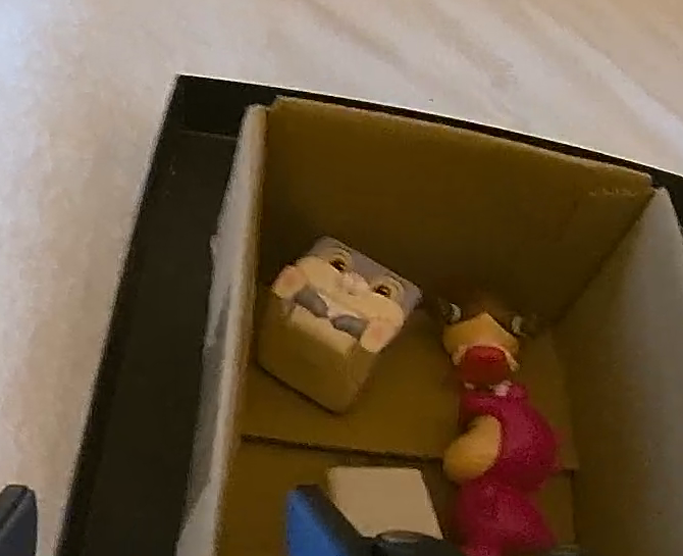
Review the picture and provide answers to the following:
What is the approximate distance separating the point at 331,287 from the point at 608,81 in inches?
13.76

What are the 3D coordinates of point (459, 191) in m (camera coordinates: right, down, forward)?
(0.044, -0.031, 0.275)

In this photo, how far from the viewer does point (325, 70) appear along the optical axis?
0.45m

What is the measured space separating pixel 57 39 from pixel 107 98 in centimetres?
7.0

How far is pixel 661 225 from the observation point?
266 millimetres

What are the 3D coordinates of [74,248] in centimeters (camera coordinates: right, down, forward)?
(-11.5, -1.4, 31.4)

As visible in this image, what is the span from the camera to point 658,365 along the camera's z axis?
25.4 cm

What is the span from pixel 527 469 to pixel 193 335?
140 millimetres

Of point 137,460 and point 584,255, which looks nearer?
point 137,460

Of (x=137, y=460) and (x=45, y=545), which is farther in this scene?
(x=137, y=460)

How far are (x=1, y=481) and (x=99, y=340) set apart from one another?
70 millimetres

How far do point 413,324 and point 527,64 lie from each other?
0.27 m

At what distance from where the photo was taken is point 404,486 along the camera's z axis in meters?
0.26

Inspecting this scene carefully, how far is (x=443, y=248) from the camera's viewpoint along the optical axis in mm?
296

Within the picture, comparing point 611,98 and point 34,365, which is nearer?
point 34,365

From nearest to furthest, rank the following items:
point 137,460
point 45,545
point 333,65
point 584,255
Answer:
point 45,545
point 137,460
point 584,255
point 333,65

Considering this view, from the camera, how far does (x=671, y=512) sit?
22.7cm

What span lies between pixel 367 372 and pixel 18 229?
17.1cm

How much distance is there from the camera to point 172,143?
13.78 inches

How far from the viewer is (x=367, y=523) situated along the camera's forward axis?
23.8cm

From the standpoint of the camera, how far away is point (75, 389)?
0.27 m

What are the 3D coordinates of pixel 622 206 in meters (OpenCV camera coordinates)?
(0.109, -0.028, 0.277)

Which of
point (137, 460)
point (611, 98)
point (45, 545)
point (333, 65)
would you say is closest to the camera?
point (45, 545)
